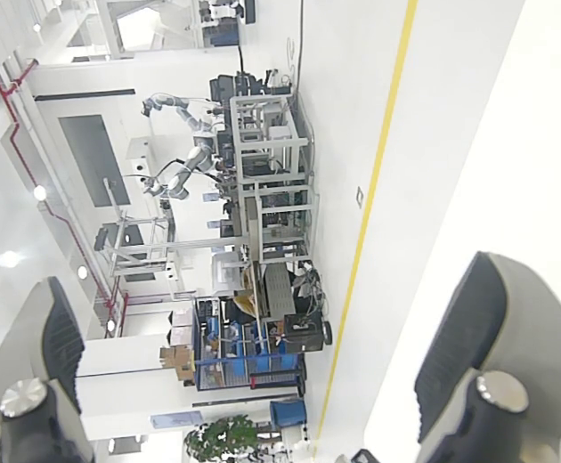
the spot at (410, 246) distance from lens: 2.161 meters.
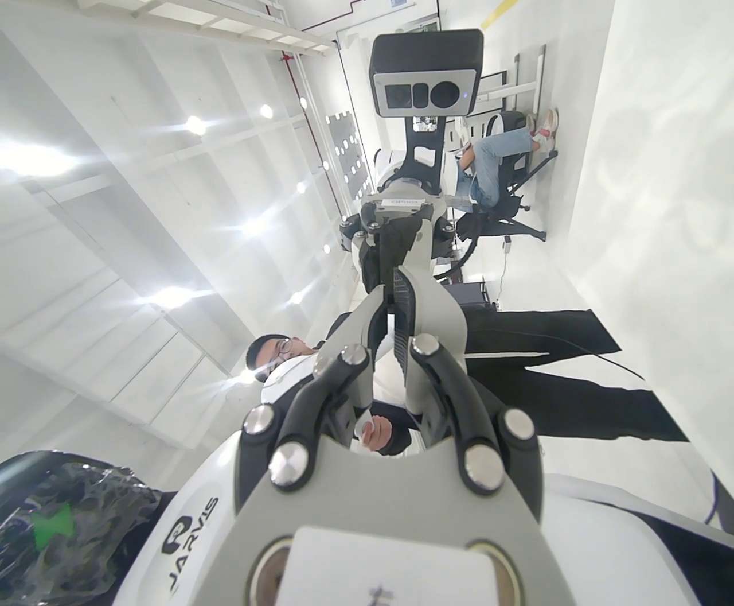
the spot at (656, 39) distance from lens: 0.250 meters.
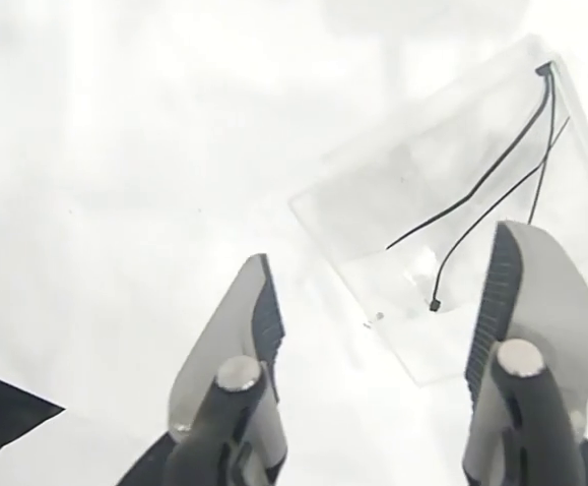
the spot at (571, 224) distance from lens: 0.159 meters.
